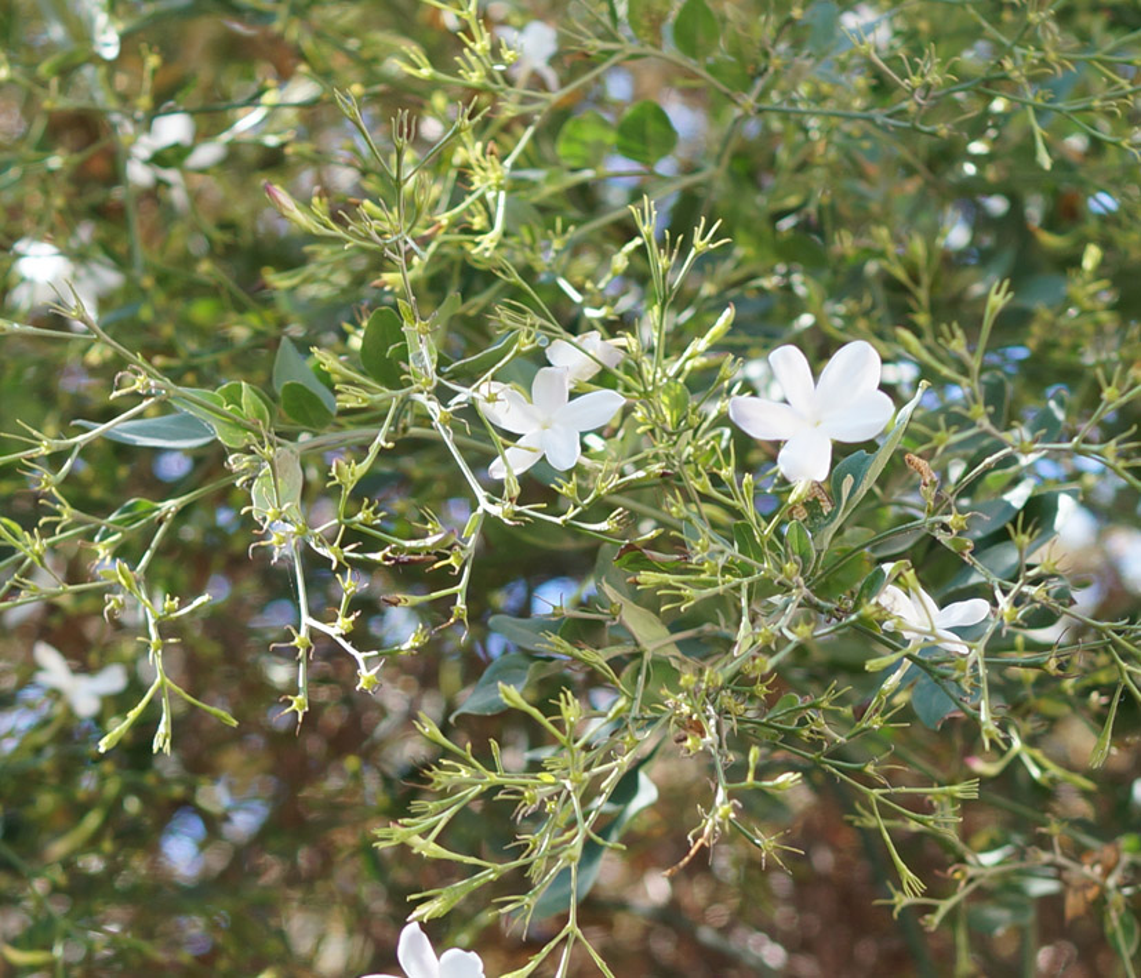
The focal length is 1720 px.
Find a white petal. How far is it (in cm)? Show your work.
Location: (766, 418)
Endpoints: (729, 408), (807, 426)
Span in the image = sqrt((807 - 729)^2 + (426 - 408)^2) = 80 px
True span: about 1.5 cm
Distance = focal length * true span / span in the image = 1720 * 1.5 / 80 = 32.2 cm
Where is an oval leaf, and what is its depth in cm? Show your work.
Location: (385, 348)
Endpoints: (382, 306), (389, 389)
Span in the image = sqrt((389 - 382)^2 + (389 - 306)^2) = 83 px
True span: about 1.7 cm
Distance = focal length * true span / span in the image = 1720 * 1.7 / 83 = 35.2 cm
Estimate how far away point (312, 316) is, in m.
0.468
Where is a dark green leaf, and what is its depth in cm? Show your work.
Location: (159, 432)
Endpoints: (76, 424), (213, 433)
Span in the image = sqrt((213 - 76)^2 + (433 - 424)^2) = 137 px
True span: about 2.9 cm
Distance = focal length * true span / span in the image = 1720 * 2.9 / 137 = 36.4 cm
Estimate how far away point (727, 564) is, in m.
0.341
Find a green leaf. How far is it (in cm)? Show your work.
Location: (862, 473)
Endpoints: (816, 546), (925, 384)
Span in the image = sqrt((925 - 816)^2 + (546 - 384)^2) = 195 px
True span: about 3.7 cm
Distance = focal length * true span / span in the image = 1720 * 3.7 / 195 = 32.6 cm
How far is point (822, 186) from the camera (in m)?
0.471
